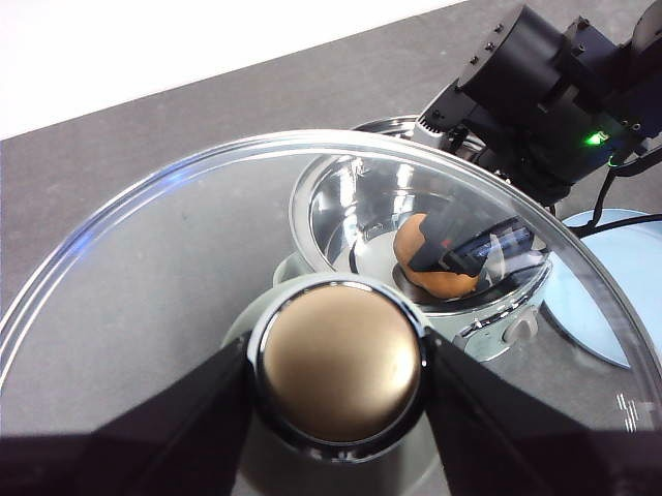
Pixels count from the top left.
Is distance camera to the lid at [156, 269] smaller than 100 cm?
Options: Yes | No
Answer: Yes
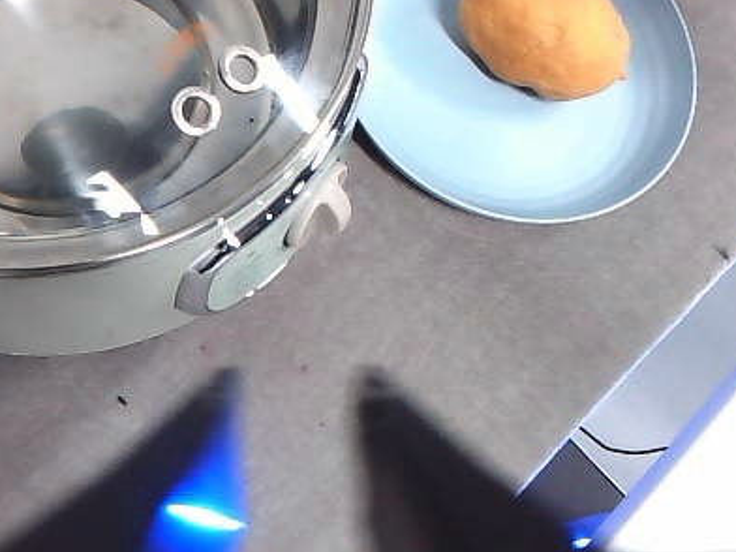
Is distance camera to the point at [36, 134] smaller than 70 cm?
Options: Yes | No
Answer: Yes
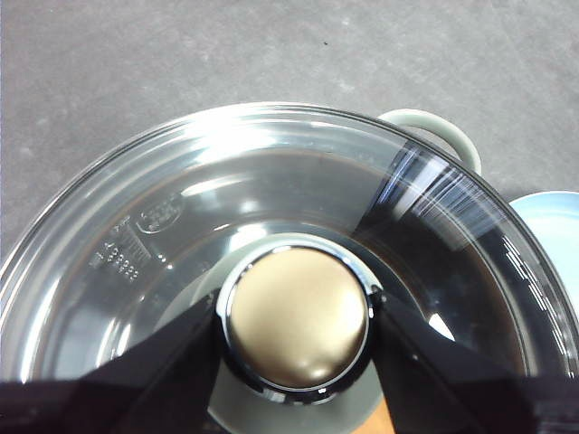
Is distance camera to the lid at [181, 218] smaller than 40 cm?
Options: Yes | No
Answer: Yes
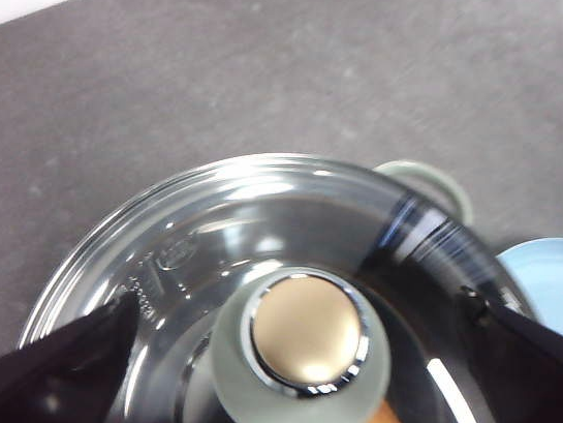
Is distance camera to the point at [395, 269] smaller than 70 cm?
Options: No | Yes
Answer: Yes
